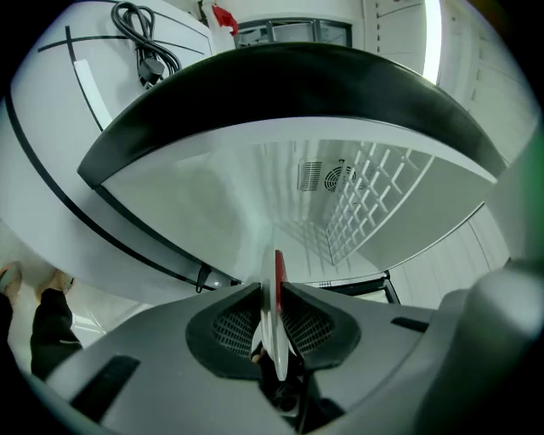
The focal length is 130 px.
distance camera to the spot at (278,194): 13.5 in
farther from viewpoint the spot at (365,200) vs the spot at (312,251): the spot at (312,251)
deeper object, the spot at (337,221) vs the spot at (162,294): the spot at (337,221)
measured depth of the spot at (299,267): 13.6 in
